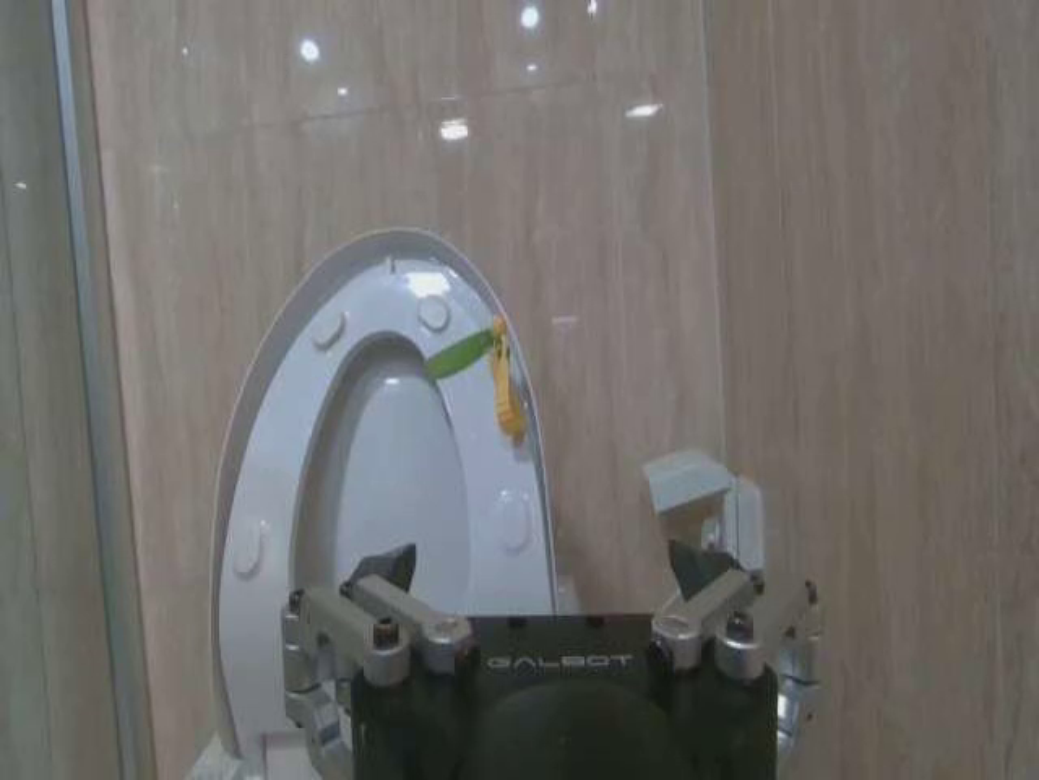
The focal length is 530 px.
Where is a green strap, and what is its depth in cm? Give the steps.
Location: (463, 353)
Endpoints: (428, 373), (492, 338)
Apparent size = sqrt((492 - 428)^2 + (373 - 338)^2) = 73 px
True size ≈ 8.1 cm
Depth = focal length * true size / apparent size = 530 * 8.1 / 73 = 58.8 cm
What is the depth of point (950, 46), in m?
0.36
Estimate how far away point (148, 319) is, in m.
0.94
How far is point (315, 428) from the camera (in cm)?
62.0
